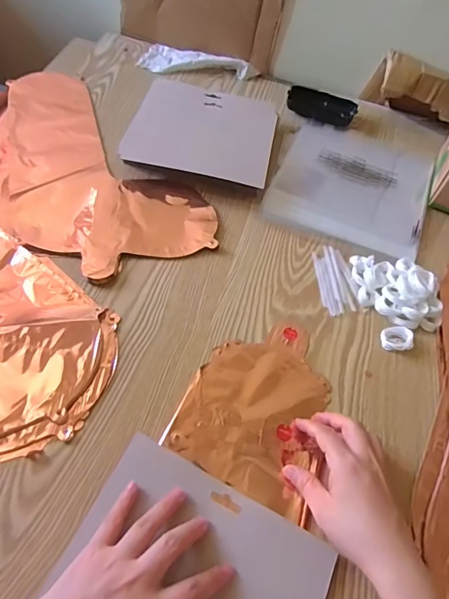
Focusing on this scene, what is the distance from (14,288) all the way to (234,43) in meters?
0.569

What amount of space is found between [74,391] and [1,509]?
0.109 m

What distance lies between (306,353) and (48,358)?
0.267 m

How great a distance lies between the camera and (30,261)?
493 millimetres

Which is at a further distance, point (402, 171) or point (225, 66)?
point (225, 66)

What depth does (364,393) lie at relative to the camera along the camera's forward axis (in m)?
0.474

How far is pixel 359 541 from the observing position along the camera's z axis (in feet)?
1.144

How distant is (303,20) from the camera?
27.44 inches

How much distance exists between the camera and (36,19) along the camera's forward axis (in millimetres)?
1006

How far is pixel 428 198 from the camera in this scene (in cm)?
63.2

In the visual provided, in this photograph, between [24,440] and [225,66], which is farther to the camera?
[225,66]

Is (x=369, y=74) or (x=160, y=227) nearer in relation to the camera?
(x=160, y=227)

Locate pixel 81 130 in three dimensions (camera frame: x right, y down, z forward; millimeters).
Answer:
(-213, -253, 631)

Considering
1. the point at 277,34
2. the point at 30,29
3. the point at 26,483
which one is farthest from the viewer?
the point at 30,29

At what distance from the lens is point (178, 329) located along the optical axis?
0.482 meters

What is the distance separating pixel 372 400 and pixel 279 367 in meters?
0.098

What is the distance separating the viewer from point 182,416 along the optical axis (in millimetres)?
431

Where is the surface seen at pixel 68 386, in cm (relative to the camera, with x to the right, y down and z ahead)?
(-15.1, 8.2, 42.5)

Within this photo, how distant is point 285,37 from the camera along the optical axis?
0.719 meters

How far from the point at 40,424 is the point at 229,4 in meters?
0.688

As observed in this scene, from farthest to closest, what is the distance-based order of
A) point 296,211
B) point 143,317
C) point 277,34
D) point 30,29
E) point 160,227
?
point 30,29 > point 277,34 > point 296,211 > point 160,227 > point 143,317

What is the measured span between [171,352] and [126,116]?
40.3cm

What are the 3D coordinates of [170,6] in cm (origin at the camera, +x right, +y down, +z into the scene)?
(-9.5, -51.1, 73.0)
